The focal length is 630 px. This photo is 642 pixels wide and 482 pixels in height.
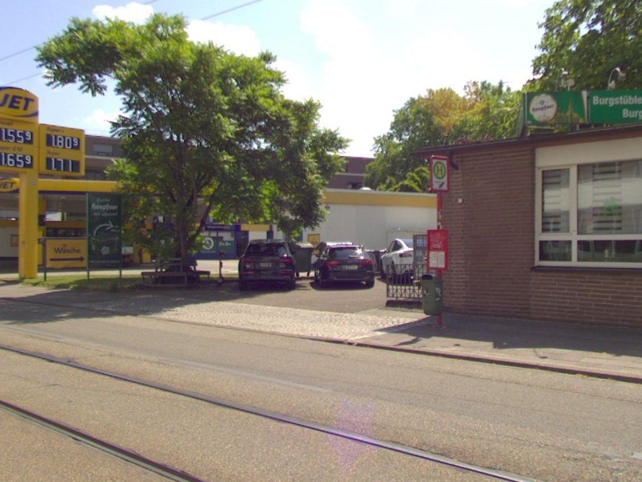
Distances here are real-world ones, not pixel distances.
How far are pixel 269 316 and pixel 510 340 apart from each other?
223 inches

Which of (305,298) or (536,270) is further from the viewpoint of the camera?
(305,298)

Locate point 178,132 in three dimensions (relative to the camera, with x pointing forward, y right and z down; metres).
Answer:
(20.87, -4.73, -3.49)

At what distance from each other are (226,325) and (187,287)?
30.8 ft

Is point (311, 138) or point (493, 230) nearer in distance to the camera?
point (493, 230)

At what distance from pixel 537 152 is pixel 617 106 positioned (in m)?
1.60

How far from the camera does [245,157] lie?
68.2 ft

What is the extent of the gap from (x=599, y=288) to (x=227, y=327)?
6833 mm

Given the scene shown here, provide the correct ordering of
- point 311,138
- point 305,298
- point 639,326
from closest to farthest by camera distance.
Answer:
1. point 639,326
2. point 305,298
3. point 311,138

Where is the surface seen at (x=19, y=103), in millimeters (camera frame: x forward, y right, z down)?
(26699, -12719, -5660)

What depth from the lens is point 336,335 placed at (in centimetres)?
1080

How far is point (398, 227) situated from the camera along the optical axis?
37.8 metres

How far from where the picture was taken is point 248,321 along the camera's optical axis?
517 inches

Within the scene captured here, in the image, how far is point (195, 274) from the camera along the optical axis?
21343 mm

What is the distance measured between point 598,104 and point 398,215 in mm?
26302

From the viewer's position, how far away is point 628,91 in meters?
11.5

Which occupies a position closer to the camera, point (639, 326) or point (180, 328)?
point (639, 326)

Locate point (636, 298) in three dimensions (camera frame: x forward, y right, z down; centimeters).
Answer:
(1068, 540, 95)

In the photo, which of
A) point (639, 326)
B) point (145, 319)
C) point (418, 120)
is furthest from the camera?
point (418, 120)

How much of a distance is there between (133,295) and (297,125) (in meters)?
8.07

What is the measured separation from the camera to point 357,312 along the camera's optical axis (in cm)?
1372

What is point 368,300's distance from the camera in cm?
1599

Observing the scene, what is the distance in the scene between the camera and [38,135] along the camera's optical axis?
27381 millimetres
